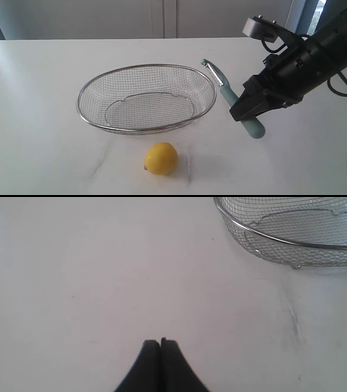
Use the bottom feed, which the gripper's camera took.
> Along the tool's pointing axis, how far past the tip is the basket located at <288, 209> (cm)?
roughly 35.7 cm
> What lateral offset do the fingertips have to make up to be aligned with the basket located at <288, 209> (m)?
0.198 m to the right
